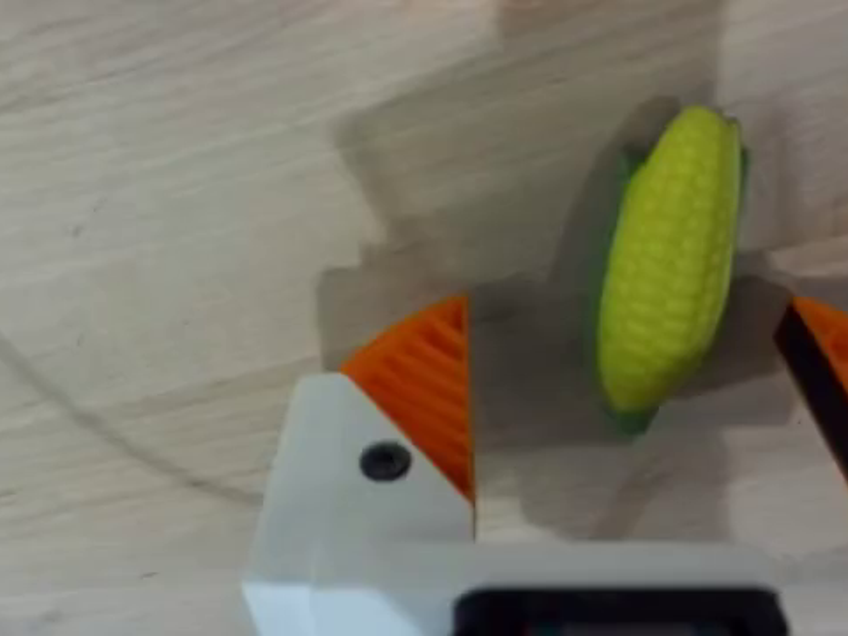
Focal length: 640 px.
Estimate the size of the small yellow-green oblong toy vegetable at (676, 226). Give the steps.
Actual span ≈ 9.3 cm
Opposite edges: (636, 431), (700, 109)
Span in the image = √((700 − 636)² + (431 − 109)²) = 328 px
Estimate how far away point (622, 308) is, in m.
0.17
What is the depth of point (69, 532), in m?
0.23
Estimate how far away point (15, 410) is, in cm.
20.8
